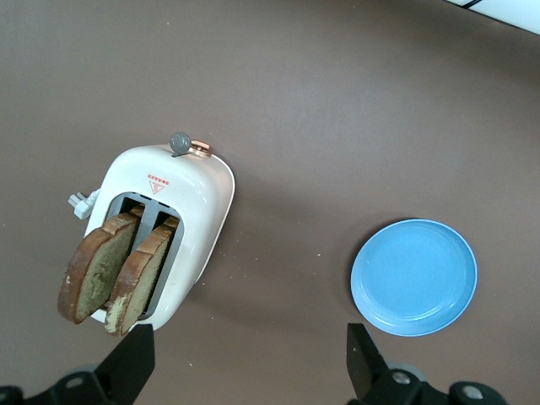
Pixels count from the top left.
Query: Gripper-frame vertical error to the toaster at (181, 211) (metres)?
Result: 0.039 m up
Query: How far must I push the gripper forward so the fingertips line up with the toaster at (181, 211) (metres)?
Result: 0.202 m
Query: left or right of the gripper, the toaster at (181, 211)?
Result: Left
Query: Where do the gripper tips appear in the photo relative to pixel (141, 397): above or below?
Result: Above
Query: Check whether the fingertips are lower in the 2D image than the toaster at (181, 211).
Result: Yes
